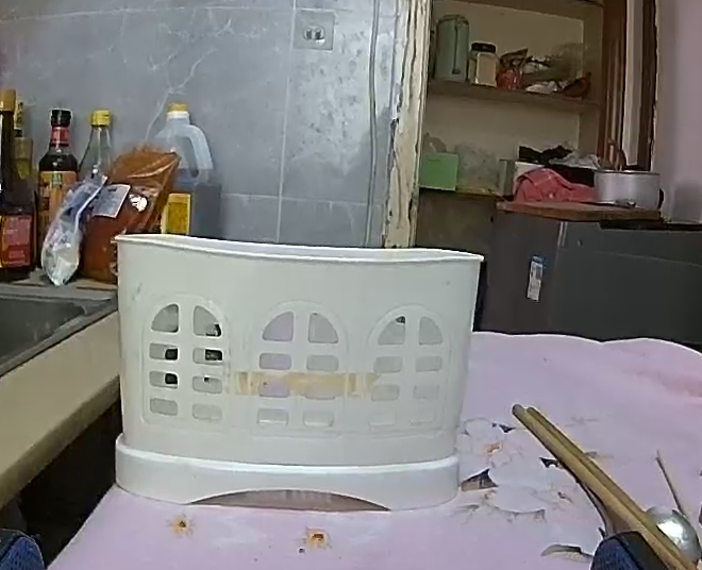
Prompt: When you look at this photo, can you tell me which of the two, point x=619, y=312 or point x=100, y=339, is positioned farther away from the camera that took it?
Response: Point x=619, y=312

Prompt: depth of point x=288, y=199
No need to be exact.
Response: 99 cm

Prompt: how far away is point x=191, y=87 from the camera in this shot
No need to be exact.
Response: 96 cm

